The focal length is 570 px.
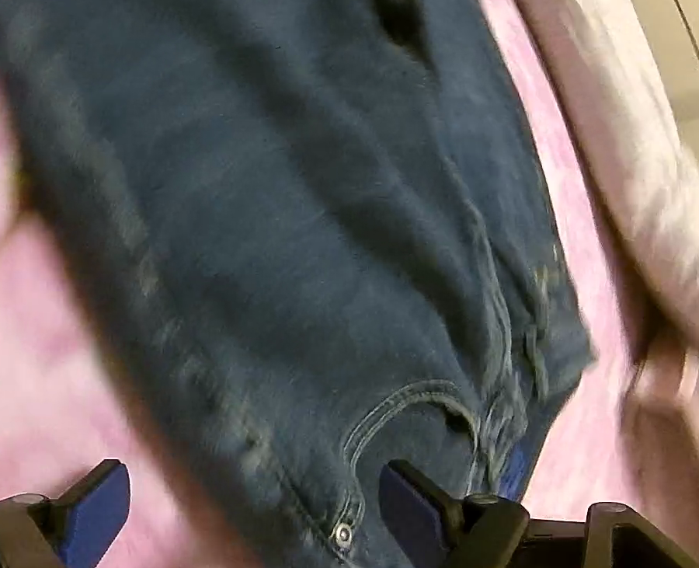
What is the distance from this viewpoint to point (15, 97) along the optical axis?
0.498ft

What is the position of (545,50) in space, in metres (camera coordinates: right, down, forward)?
(0.261, -0.297, 0.669)

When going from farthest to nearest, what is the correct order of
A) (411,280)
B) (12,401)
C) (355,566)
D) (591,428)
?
(591,428) → (411,280) → (355,566) → (12,401)

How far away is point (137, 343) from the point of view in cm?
16.4

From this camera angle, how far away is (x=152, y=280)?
172 millimetres

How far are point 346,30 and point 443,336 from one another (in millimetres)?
169

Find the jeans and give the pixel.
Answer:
(252, 144)

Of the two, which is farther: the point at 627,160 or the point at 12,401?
the point at 627,160

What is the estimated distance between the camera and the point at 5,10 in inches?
6.00

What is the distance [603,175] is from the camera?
2.239 ft

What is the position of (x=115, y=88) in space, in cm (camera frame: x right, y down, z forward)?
(-7.8, -7.0, 18.0)

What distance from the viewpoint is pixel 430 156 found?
301 mm

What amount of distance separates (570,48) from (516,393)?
491 mm

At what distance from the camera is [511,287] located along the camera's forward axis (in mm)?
399

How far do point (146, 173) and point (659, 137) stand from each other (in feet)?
2.351

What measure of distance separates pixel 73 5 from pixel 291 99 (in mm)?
103

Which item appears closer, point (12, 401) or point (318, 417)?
point (12, 401)

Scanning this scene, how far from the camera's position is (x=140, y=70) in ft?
0.621
